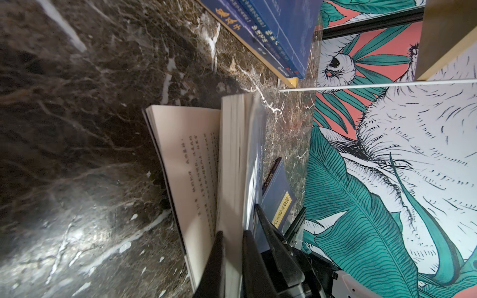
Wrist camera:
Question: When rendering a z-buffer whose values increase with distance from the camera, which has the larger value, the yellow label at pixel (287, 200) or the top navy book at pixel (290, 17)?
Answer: the yellow label

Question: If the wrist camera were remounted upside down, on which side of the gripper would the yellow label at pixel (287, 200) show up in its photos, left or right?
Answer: left

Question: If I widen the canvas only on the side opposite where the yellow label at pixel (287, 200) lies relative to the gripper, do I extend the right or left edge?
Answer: left

